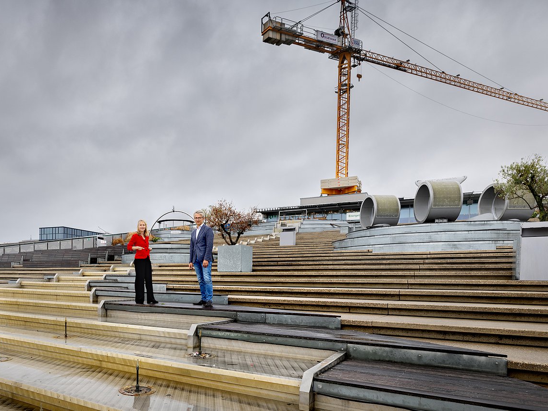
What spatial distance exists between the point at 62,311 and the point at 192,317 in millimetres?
3657

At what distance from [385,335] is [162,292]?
5126mm

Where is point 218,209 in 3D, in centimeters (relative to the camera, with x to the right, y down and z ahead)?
(-220, 16, 1377)

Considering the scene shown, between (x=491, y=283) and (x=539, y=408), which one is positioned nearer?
(x=539, y=408)

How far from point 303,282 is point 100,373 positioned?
4.60 metres

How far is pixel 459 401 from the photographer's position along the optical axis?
2.47 metres

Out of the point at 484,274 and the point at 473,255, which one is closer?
the point at 484,274

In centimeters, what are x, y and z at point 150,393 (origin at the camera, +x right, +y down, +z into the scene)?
(-127, 195, 357)

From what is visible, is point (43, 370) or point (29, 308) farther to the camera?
point (29, 308)

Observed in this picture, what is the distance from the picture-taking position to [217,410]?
3.12 metres

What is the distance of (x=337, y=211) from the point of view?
2076 inches

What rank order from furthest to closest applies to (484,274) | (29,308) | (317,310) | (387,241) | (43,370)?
(387,241) → (29,308) → (484,274) → (317,310) → (43,370)

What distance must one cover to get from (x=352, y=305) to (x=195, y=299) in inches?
131

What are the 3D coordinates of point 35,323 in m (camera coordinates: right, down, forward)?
(-4.67, 2.33, 6.93)

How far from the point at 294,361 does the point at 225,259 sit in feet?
20.2

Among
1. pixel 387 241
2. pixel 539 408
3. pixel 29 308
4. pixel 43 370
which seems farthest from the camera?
pixel 387 241

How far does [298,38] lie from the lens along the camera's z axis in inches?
2377

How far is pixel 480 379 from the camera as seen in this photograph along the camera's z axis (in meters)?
3.01

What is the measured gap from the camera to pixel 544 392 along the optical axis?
266 cm

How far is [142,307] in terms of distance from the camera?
6592 millimetres

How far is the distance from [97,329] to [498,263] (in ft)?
27.9

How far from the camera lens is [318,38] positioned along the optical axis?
2385 inches

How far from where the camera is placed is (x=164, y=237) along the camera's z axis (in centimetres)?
3194
